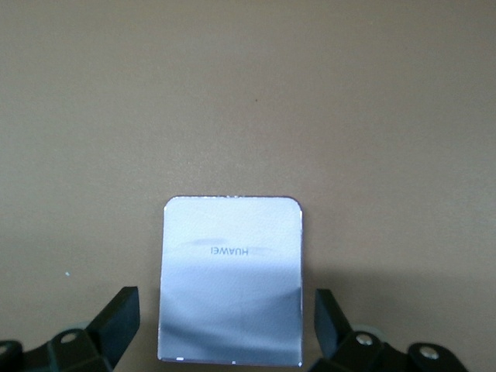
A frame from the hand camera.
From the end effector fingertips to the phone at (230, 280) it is 13mm.
